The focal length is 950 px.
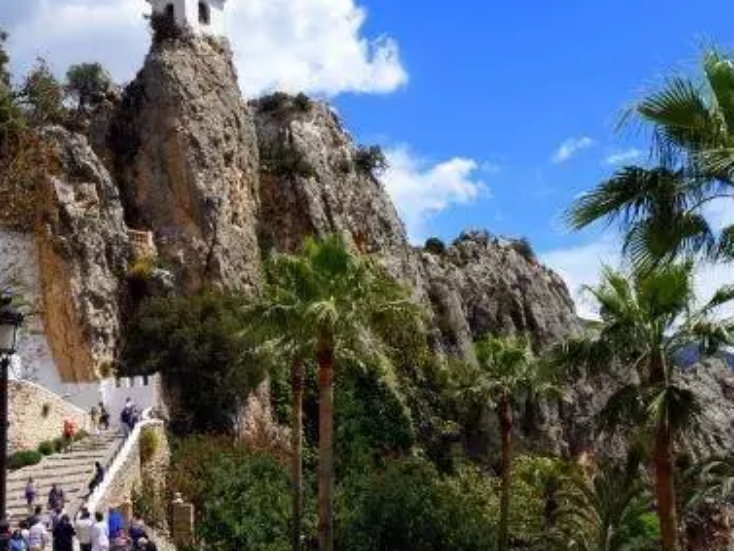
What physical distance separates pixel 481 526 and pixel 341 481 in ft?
20.7

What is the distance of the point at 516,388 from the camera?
27.2 metres

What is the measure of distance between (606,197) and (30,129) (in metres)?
35.6

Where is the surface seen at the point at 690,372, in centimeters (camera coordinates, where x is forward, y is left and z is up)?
(1416, -471, -142)

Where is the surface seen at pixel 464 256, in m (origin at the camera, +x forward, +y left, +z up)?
(62.47, -6.32, 1.28)

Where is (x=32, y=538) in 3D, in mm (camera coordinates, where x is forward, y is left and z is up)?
(20352, 7245, -5685)

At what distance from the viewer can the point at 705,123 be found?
8.50 meters

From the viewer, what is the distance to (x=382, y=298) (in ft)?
62.4

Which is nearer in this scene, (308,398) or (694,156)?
(694,156)

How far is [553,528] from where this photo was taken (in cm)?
3064

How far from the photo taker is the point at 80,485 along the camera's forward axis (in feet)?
89.5

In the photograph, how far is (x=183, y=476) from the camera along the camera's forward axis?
31.9m

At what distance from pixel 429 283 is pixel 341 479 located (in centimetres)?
2610

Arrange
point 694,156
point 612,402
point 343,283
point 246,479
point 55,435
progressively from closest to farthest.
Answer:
point 694,156, point 612,402, point 343,283, point 246,479, point 55,435

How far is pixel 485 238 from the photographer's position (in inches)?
2532

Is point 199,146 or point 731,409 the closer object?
point 199,146

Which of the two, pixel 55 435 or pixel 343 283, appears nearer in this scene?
pixel 343 283

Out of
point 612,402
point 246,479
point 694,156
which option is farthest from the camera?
point 246,479

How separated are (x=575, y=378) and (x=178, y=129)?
35448 millimetres

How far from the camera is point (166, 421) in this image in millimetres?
37682

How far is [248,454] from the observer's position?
34.2 meters

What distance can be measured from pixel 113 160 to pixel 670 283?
39.1m

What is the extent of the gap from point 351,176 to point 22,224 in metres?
22.3
